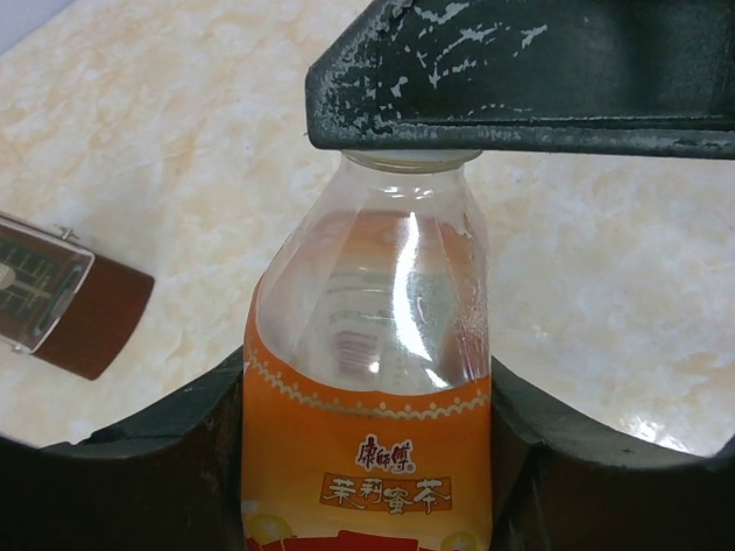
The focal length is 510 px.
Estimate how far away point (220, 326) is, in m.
0.389
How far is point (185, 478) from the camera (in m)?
0.067
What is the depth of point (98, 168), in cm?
45.6
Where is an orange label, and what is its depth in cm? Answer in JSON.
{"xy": [366, 463], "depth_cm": 8.8}
